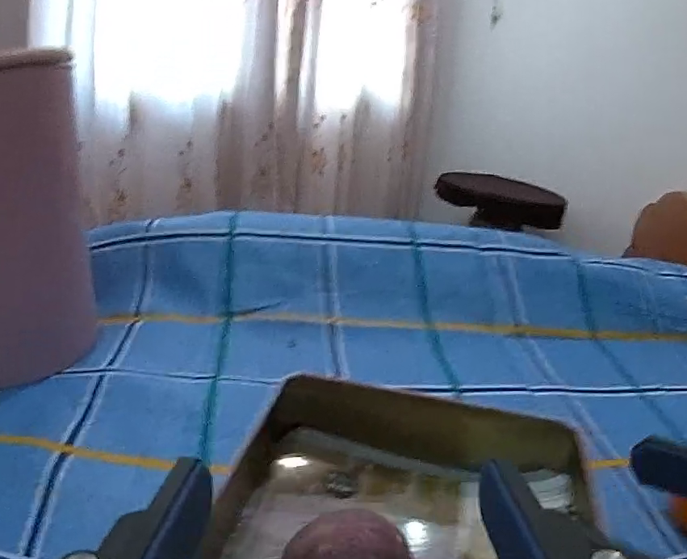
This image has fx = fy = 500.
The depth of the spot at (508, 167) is 2.5 metres.
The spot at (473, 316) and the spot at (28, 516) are 0.3 metres apart.
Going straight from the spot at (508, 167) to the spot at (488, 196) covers 0.6 metres.
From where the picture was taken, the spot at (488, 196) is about 2.0 metres away.
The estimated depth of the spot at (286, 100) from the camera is 1.5 metres.
